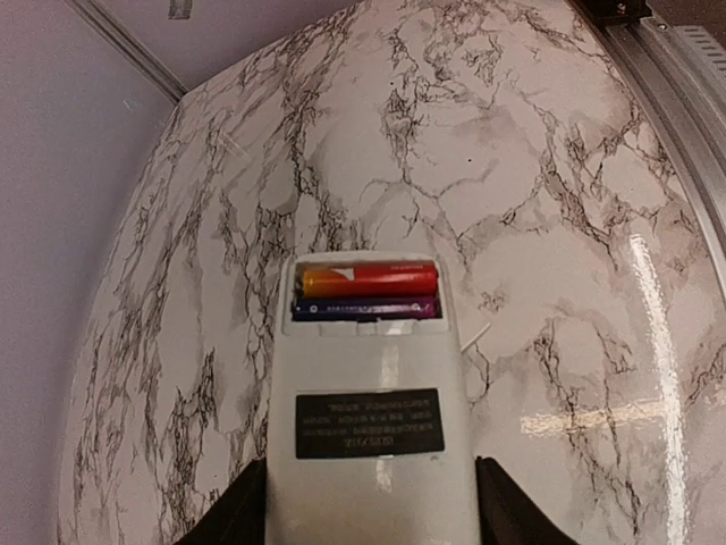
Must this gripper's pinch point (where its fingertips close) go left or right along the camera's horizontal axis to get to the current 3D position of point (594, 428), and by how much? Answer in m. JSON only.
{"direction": "right", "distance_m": 0.118}

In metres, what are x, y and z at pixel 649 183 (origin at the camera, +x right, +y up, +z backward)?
(0.188, 0.065, -0.206)

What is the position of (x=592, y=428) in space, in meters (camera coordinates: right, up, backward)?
(0.118, -0.078, -0.170)

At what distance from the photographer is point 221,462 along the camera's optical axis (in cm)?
26.3

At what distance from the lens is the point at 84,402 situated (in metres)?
0.40

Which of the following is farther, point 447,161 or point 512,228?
point 447,161

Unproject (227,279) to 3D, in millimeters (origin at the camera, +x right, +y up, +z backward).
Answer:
(-135, 1, -346)

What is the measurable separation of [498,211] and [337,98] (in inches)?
9.82

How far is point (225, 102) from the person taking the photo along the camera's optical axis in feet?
1.78

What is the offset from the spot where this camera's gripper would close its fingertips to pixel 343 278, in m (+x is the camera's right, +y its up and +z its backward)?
(-0.010, 0.054, -0.028)

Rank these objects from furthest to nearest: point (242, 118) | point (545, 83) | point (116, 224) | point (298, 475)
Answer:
1. point (116, 224)
2. point (242, 118)
3. point (545, 83)
4. point (298, 475)

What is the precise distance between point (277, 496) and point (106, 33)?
2.859 feet

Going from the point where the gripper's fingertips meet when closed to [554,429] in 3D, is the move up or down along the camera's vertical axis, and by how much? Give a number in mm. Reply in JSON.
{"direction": "down", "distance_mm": 27}

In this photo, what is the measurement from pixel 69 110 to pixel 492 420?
75.6 centimetres

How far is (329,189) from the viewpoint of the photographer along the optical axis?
334 millimetres

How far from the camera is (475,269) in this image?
0.24 m

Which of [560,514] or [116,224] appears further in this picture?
[116,224]

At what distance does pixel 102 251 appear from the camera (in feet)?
1.76

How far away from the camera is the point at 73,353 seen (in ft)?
1.52

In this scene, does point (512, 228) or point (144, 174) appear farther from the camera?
point (144, 174)

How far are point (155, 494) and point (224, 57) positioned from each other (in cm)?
74.7

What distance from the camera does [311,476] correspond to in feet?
0.27

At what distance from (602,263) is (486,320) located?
8.1 cm

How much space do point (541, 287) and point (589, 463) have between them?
0.11 metres

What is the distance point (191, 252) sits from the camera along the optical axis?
1.301 feet

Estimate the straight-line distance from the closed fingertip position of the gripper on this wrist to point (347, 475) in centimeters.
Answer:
1.4

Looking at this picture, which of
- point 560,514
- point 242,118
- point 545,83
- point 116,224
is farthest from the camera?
point 116,224
